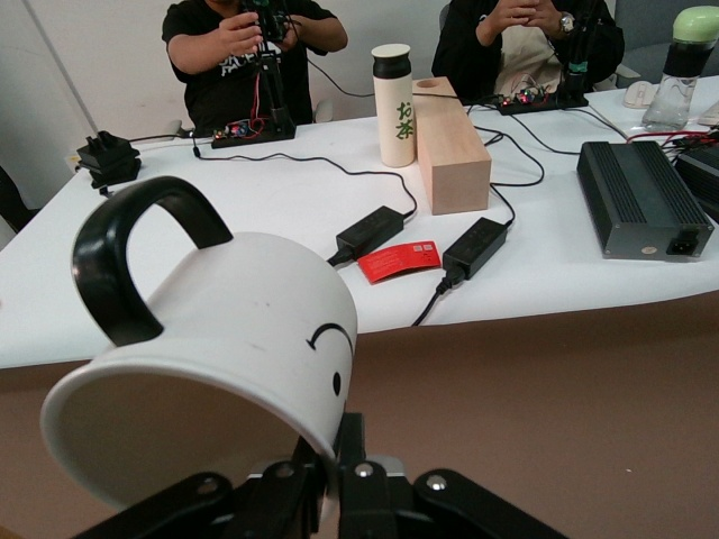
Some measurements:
how far away is the cup at x=215, y=371 from the camera in this shot 11.0cm
Find the depth of the wooden block at x=449, y=140. 72.7cm
Could you check which is nearer to the camera, the spot at x=157, y=428 or the white desk at x=539, y=224? the spot at x=157, y=428
Could you check if the spot at x=485, y=160 is closer to the camera than 200cm? (yes/no) yes
